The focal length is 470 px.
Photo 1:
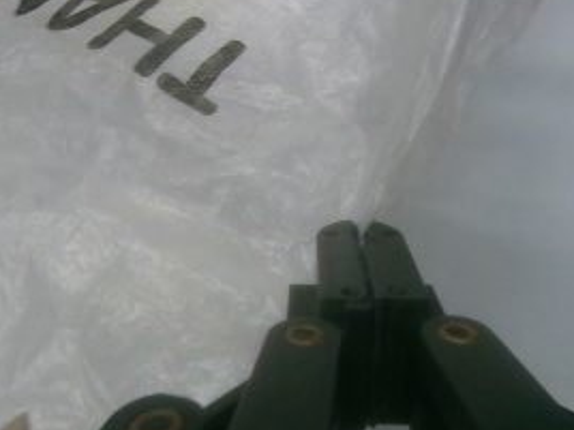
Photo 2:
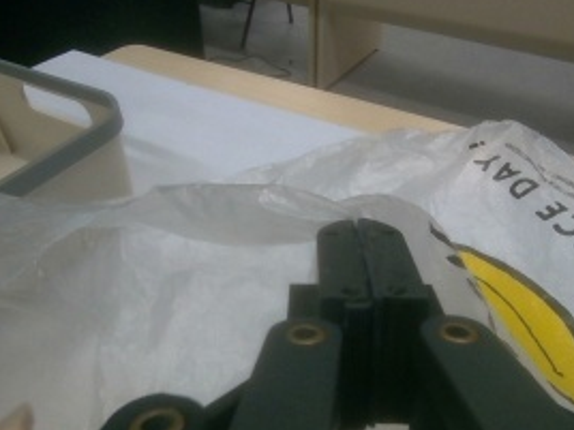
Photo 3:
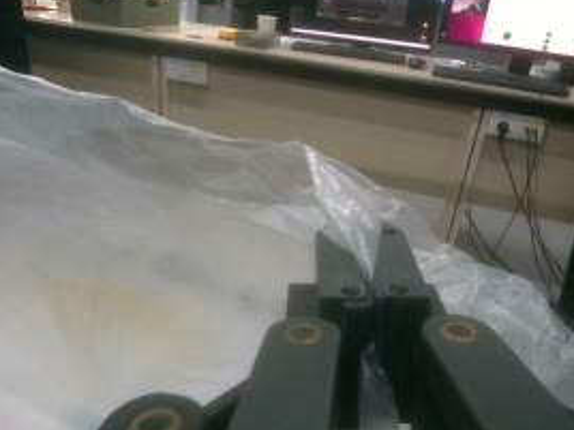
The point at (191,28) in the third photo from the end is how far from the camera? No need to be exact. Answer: approx. 180 mm
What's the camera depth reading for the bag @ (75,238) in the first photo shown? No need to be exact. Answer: approx. 147 mm
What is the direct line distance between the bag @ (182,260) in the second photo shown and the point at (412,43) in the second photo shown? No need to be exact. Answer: approx. 2352 mm
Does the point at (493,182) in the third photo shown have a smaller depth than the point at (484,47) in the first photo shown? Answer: no
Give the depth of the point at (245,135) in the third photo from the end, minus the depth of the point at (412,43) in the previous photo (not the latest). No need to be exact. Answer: -2218 mm
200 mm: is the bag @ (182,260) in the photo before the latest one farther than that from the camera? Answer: yes
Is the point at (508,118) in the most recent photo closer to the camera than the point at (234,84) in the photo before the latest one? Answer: no
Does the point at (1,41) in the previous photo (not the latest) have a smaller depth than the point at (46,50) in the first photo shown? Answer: no
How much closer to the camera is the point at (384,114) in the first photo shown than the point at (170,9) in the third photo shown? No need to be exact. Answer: 1812 mm
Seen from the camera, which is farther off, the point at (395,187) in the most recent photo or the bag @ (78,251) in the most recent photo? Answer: the point at (395,187) in the most recent photo
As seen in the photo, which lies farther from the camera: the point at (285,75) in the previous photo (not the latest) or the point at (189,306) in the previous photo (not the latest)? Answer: the point at (285,75) in the previous photo (not the latest)
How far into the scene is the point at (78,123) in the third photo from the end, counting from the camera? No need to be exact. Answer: approx. 173 mm
